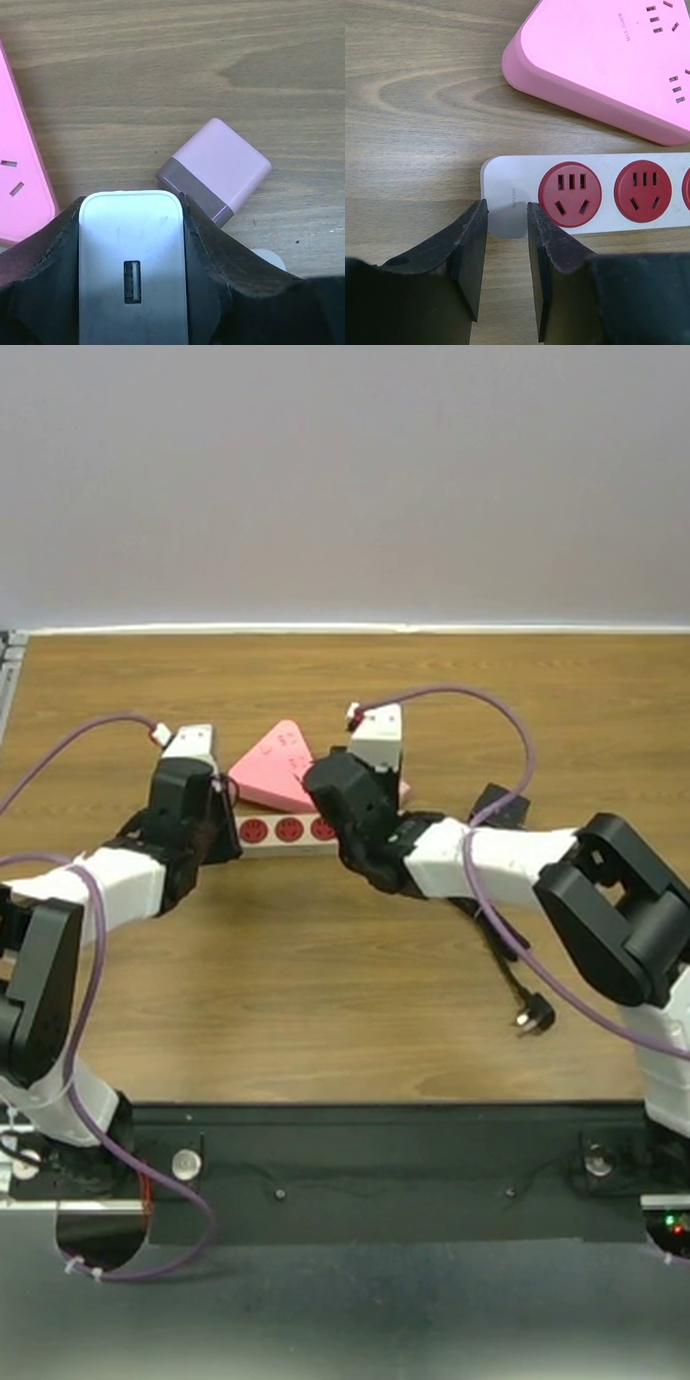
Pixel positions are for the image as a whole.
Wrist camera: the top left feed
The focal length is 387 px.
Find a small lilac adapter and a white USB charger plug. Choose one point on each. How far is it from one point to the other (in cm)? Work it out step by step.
Small lilac adapter: pixel (215, 169), depth ≈ 17.5 cm
White USB charger plug: pixel (133, 291), depth ≈ 11.1 cm
Difference across the image ≈ 4.8 cm
Depth difference = 17.5 - 11.1 = 6.4 cm
Distance = √(difference across the image² + depth difference²) = √(4.8² + 6.4²) = 8.0 cm
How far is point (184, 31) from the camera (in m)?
0.222
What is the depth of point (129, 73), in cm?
21.7
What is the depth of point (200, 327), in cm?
8.8
